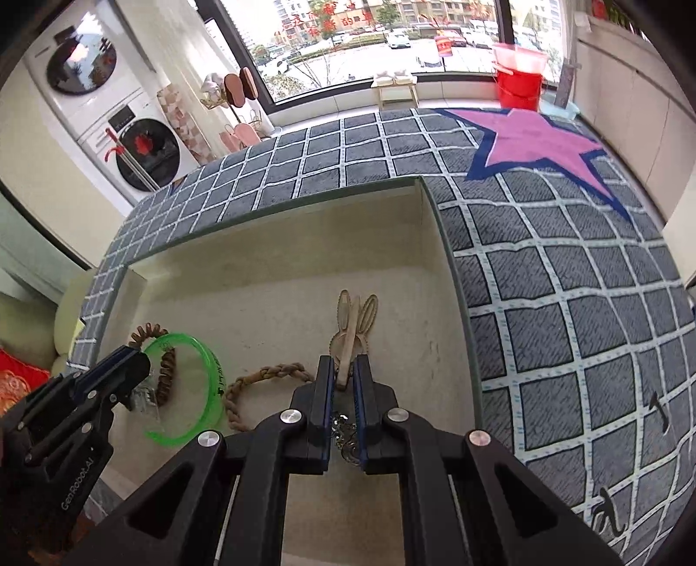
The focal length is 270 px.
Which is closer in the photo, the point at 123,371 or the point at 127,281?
the point at 123,371

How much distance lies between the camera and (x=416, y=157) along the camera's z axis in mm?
204

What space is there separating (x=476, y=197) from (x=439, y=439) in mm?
161

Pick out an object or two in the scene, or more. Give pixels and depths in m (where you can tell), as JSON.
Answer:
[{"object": "braided bracelet", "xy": [262, 376]}, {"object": "pink star", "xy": [535, 139], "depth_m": 0.180}, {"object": "checked mat", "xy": [565, 305], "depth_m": 0.110}, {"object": "wooden rabbit-eared hairpin", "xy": [355, 321], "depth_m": 0.142}]

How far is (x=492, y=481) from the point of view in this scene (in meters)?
0.046

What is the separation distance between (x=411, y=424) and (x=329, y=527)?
81mm

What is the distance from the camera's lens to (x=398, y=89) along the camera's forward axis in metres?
1.229

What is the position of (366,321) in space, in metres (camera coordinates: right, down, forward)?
(0.014, 0.013, 0.143)

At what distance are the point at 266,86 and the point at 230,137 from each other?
0.524 metres

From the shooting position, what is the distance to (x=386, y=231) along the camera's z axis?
0.528ft

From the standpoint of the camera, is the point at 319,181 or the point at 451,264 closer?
the point at 451,264

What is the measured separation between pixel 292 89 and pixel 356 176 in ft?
6.229

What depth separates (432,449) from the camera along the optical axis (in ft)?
0.199

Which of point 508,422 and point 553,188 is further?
point 553,188

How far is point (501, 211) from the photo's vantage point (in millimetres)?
152

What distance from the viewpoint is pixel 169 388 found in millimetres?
156

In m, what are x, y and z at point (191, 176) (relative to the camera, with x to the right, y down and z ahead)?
(-0.230, -0.186, 0.336)

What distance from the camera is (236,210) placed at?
24.1 cm
